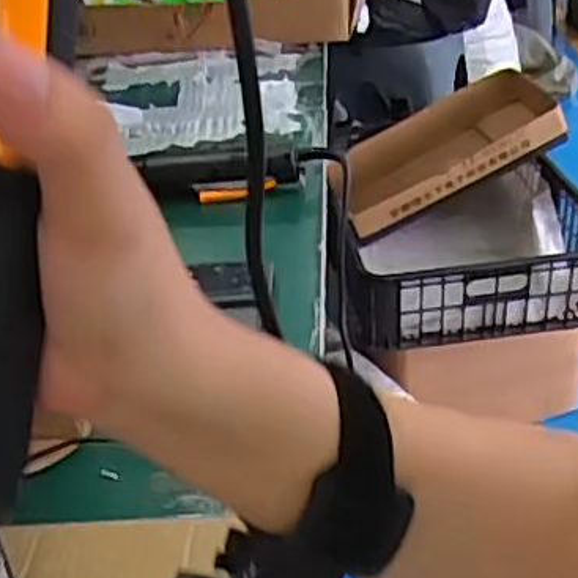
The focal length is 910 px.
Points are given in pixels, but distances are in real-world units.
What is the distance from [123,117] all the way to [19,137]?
2.638 feet

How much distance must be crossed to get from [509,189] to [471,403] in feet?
1.238

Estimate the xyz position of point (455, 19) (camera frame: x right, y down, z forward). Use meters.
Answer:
(0.338, -0.545, 1.849)

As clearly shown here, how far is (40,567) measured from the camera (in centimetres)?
45.8

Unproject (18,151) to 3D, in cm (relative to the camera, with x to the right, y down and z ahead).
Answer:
(-5.7, -2.9, 19.3)

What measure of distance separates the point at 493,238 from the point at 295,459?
1.378m

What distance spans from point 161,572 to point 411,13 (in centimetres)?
155.5

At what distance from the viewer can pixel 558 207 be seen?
1.459 metres

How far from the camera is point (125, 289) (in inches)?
8.59

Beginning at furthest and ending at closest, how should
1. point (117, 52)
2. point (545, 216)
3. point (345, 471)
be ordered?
1. point (545, 216)
2. point (117, 52)
3. point (345, 471)

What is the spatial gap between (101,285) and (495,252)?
144.1 centimetres

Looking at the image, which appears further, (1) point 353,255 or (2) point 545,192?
(2) point 545,192

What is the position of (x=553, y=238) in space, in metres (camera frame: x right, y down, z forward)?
(0.432, -0.082, 1.486)

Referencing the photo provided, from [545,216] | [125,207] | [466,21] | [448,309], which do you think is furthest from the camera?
[466,21]

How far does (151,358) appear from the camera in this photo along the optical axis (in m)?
0.237

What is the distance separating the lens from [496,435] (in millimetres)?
325

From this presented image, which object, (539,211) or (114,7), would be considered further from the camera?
(539,211)

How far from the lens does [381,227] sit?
61.14 inches

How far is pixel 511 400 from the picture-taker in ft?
4.978

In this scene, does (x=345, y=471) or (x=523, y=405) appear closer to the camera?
(x=345, y=471)

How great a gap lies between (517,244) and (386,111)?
0.661 meters

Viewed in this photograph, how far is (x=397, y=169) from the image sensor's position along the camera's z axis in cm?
164.9

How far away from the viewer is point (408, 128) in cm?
161.0
